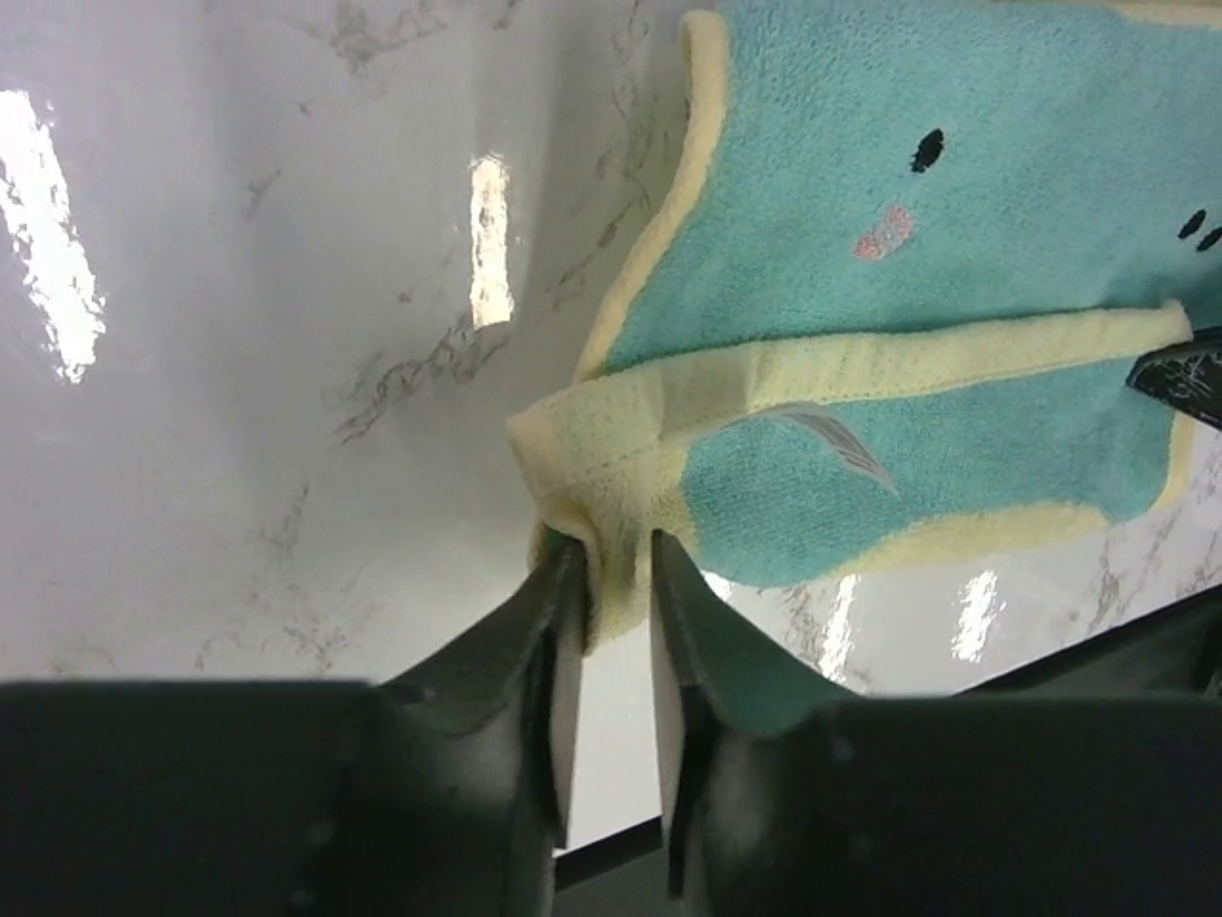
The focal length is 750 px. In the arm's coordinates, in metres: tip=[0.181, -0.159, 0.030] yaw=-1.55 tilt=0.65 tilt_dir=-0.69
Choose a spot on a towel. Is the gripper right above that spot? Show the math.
Towel: at (919, 247)
Where the gripper would land: (613, 555)
Offset right in the image: about 0.080 m
Offset up in the image: about 0.054 m
Image right, in the arm's axes = (cos(yaw), sin(yaw)) = (cos(-1.55), sin(-1.55)) = (0.021, -1.000)
Image up, in the arm's axes = (-sin(yaw), cos(yaw)) = (1.000, 0.021)
Move = offset right * image right + offset up * image up = 0.080 * (0.021, -1.000) + 0.054 * (1.000, 0.021) = (0.056, -0.079) m
Target = tip + move = (0.181, -0.159) + (0.056, -0.079) = (0.237, -0.238) m
Length of the move = sqrt(0.056^2 + (-0.079)^2) = 0.097 m
Lined up (within 0.02 m)? 0.097 >= 0.02, so no
